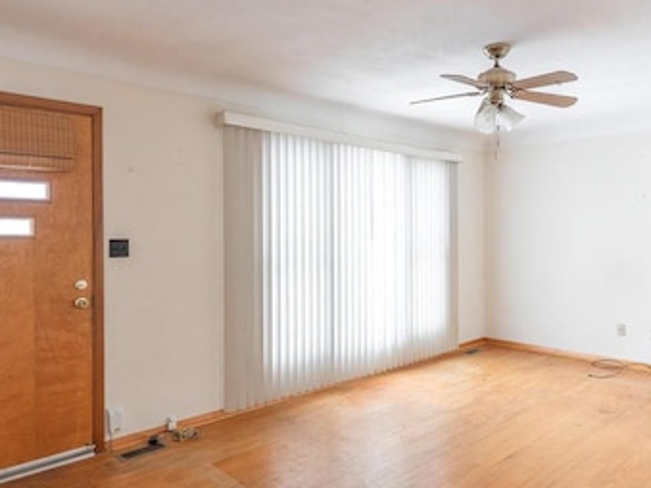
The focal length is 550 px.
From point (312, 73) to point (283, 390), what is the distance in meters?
2.40

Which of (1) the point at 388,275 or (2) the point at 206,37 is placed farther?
(1) the point at 388,275

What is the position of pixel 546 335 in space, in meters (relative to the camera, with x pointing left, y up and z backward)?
(-2.46, -1.01, -5.88)

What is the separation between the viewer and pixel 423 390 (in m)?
4.61

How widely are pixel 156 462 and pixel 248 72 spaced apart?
99.3 inches

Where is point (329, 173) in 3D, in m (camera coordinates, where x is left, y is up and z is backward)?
(-0.05, 0.59, -4.69)

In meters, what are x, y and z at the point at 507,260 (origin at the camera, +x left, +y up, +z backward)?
(-2.14, -0.19, -6.25)

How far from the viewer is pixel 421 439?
11.7 ft

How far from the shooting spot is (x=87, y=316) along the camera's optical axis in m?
3.49

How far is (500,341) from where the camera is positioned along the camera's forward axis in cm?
630

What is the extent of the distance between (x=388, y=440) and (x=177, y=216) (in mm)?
2083

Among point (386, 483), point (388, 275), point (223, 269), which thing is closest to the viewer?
point (386, 483)

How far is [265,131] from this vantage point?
4.28 metres

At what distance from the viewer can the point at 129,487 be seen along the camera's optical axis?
3044 mm

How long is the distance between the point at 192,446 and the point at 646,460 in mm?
2792

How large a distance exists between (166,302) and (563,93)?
3.34 m

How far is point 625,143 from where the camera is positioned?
525 cm

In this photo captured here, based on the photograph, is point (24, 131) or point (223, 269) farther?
point (223, 269)

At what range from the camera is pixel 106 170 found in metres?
3.58

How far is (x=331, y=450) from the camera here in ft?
11.2

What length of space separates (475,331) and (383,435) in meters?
3.01

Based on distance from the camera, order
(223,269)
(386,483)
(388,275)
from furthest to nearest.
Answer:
(388,275) → (223,269) → (386,483)

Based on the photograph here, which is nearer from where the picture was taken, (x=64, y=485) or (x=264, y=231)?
(x=64, y=485)
